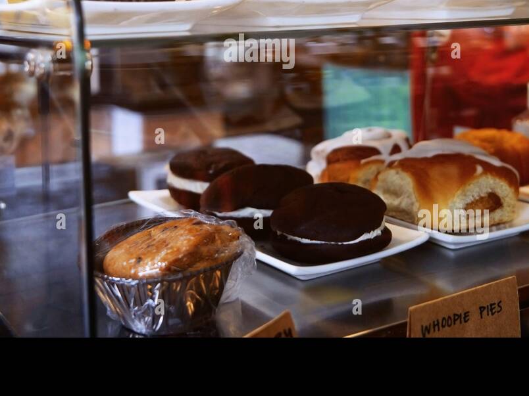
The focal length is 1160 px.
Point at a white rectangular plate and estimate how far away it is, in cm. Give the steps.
Location: (279, 261)
Edges: (128, 197), (424, 240)
Size in the image = √((424 - 128)² + (240 - 197)²) = 299 px
True size ≈ 21.5 cm
Distance = focal length · true size / size in the image = 1160 · 21.5 / 299 = 83.4 cm
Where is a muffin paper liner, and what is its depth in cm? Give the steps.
Location: (170, 289)
Edges: (97, 291), (252, 272)
Size in the image = √((252 - 97)² + (291 - 272)²) = 156 px
True size ≈ 9.7 cm
Distance = focal length · true size / size in the image = 1160 · 9.7 / 156 = 72.1 cm
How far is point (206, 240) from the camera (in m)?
0.730
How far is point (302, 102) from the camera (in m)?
1.097
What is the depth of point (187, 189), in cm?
91.3
